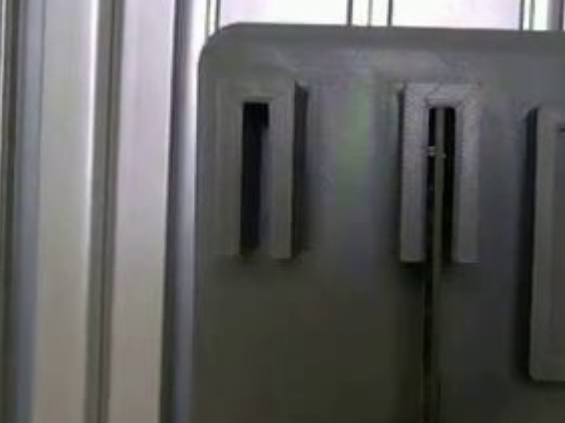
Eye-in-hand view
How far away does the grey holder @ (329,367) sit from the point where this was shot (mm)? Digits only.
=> 177
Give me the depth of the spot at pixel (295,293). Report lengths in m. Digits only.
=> 0.178
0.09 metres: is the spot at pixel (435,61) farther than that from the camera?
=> Yes
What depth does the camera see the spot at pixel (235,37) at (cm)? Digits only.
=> 17.8
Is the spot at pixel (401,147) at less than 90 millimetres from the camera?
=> No
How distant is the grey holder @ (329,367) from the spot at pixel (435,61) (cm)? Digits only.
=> 7.2
